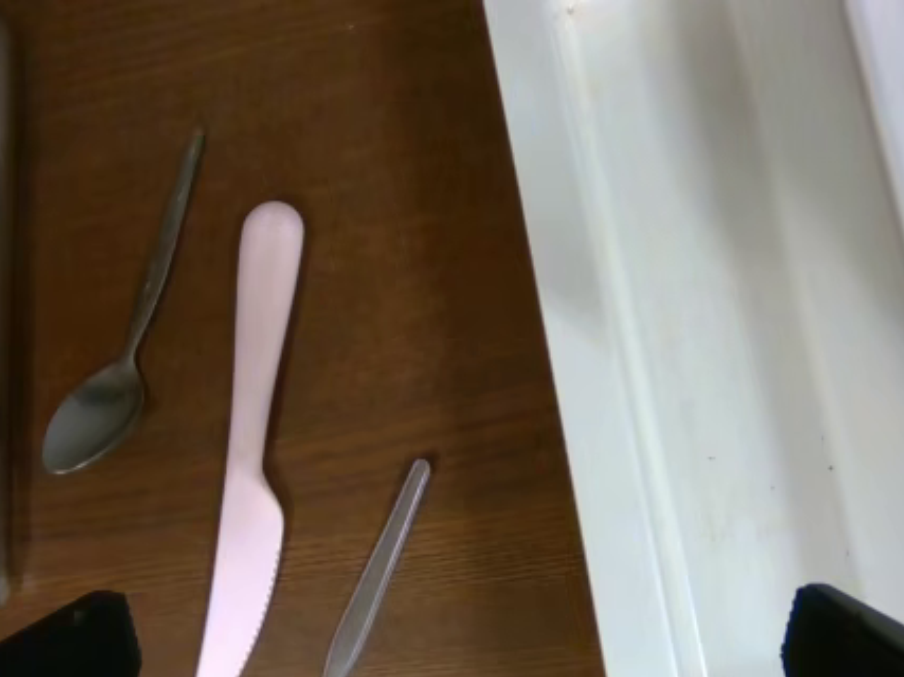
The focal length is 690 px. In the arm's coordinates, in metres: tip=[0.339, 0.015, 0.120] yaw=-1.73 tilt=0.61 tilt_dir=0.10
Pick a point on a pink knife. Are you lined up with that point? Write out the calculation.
Pink knife: at (255, 532)
Where the gripper would land if lowered straight down: (535, 538)
Gap right in the picture ≈ -0.096 m
Gap up in the picture ≈ 0.001 m
Picture right, in the arm's axes = (cos(yaw), sin(yaw)) = (cos(-1.73), sin(-1.73)) = (-0.159, -0.987)
Picture up, in the arm's axes = (-sin(yaw), cos(yaw)) = (0.987, -0.159)
Move = gap right × picture right + gap up × picture up = -0.096 × (-0.159, -0.987) + 0.001 × (0.987, -0.159) = (0.016, 0.095) m
Goal = tip + move = (0.339, 0.015) + (0.016, 0.095) = (0.355, 0.110) m
Distance to move = √(0.016² + 0.095²) = 0.096 m
Lined up (within 0.02 m)? 0.096 ≥ 0.02, so no
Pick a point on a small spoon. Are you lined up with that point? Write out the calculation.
Small spoon: at (100, 415)
Where the gripper would land if lowered straight down: (535, 538)
Gap right in the picture ≈ -0.160 m
Gap up in the picture ≈ 0.041 m
Picture right, in the arm's axes = (cos(yaw), sin(yaw)) = (cos(-1.73), sin(-1.73)) = (-0.159, -0.987)
Picture up, in the arm's axes = (-sin(yaw), cos(yaw)) = (0.987, -0.159)
Move = gap right × picture right + gap up × picture up = -0.160 × (-0.159, -0.987) + 0.041 × (0.987, -0.159) = (0.066, 0.151) m
Goal = tip + move = (0.339, 0.015) + (0.066, 0.151) = (0.405, 0.166) m
Distance to move = √(0.066² + 0.151²) = 0.165 m
Lined up (within 0.02 m)? 0.165 ≥ 0.02, so no
